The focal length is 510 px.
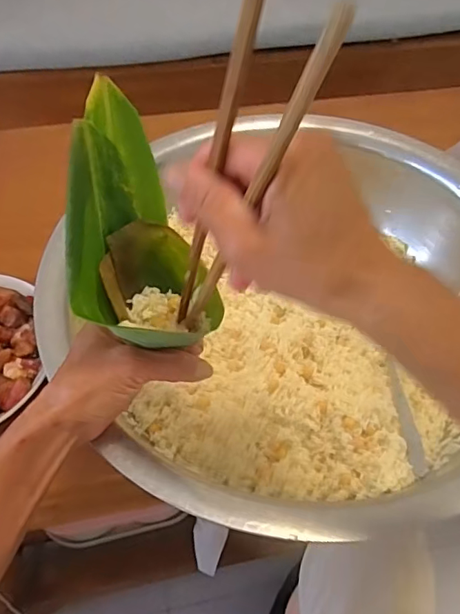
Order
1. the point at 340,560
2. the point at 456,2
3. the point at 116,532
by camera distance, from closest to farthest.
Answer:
the point at 340,560 → the point at 116,532 → the point at 456,2

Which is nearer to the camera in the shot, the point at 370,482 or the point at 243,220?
the point at 243,220

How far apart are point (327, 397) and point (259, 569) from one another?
1.773 ft

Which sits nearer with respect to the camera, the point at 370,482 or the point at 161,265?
the point at 161,265

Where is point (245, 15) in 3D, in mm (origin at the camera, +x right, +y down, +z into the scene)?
(36, -660, 1133)

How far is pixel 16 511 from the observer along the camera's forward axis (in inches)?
11.47

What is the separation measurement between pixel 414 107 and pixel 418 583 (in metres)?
0.722

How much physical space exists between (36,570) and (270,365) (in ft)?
1.861

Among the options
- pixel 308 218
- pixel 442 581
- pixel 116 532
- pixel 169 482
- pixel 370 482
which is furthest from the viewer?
pixel 442 581

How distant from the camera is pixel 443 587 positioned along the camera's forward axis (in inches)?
32.26

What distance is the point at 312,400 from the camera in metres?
0.397

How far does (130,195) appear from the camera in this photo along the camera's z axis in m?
0.307

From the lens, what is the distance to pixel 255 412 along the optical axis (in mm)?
398

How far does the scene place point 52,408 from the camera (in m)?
0.296

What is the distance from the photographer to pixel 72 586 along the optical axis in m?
0.758

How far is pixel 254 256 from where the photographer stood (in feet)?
0.695

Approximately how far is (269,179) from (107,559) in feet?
2.416

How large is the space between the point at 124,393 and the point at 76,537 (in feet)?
1.790

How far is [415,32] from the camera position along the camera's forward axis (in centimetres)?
113.5

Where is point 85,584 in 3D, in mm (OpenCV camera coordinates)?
(-216, 412, 763)

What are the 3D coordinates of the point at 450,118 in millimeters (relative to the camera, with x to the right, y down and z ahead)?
(360, -308, 829)

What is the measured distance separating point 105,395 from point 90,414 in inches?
0.56

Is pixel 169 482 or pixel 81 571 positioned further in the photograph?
pixel 81 571
